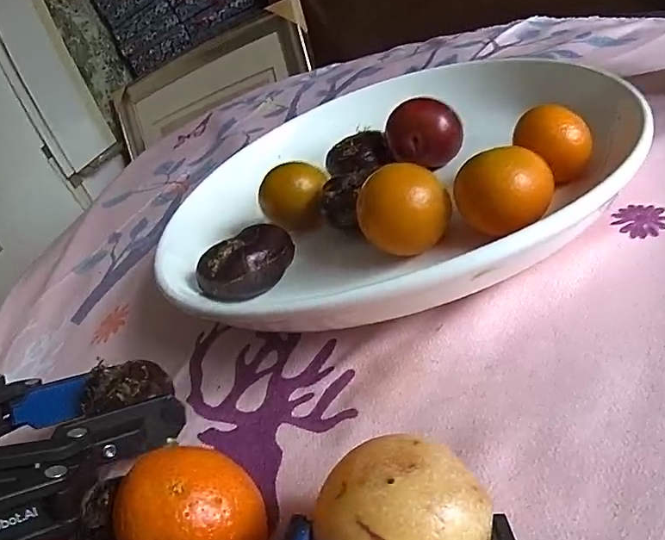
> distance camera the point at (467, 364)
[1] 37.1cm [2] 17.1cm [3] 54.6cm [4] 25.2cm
[2]
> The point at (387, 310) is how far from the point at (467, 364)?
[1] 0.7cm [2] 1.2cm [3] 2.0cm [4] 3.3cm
[4]
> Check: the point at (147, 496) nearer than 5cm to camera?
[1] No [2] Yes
[1]
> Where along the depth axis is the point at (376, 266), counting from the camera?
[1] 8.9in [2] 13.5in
[1]
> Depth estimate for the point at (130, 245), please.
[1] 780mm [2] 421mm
[2]
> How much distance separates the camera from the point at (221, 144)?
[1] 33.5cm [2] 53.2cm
[2]
